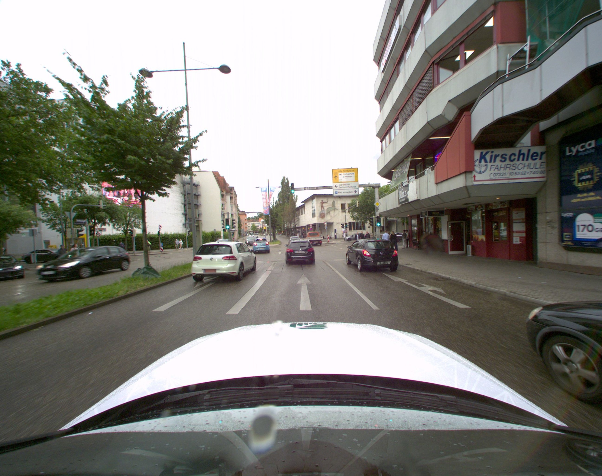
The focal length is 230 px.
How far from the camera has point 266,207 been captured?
40.7 m

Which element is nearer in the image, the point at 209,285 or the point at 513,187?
the point at 209,285

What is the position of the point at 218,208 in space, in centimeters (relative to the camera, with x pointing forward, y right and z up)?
(6924, -2657, 844)

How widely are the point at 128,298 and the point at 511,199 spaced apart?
50.3ft

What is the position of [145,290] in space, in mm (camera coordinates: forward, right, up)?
(6795, -4802, -1615)

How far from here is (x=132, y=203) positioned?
3289cm

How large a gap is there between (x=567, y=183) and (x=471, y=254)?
6162 millimetres

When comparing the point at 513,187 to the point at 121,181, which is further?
the point at 513,187

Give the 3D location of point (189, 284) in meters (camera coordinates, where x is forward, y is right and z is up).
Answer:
(7.74, -3.96, -1.63)

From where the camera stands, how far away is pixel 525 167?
8320 millimetres

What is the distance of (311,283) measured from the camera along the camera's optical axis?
768 cm

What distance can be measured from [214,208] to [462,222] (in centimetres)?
6711

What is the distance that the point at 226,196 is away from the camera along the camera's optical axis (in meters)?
75.1

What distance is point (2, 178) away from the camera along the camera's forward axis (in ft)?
54.8

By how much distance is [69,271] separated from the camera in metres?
10.6

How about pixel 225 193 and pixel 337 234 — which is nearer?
pixel 337 234

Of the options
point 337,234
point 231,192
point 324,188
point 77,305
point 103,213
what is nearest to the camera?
point 77,305

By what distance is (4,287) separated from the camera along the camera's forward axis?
942cm

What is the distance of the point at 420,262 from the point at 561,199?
5.64 metres

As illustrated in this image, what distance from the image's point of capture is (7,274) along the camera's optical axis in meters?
12.2

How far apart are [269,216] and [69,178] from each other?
26121mm

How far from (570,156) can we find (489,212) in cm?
492

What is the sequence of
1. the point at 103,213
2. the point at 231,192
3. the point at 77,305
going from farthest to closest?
the point at 231,192 > the point at 103,213 > the point at 77,305
